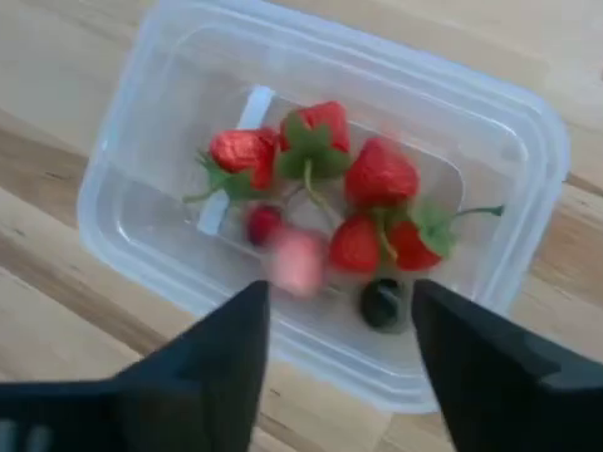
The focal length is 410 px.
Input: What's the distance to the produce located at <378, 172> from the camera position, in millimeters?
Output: 171 millimeters
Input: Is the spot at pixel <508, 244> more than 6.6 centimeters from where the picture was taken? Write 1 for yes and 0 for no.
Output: 1
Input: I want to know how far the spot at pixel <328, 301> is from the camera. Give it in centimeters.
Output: 20.4 centimeters
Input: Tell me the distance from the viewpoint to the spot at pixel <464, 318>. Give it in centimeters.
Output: 7.8 centimeters
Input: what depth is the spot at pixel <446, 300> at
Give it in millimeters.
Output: 88 millimeters
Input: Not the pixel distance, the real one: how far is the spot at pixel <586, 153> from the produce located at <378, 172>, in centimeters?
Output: 9.7 centimeters
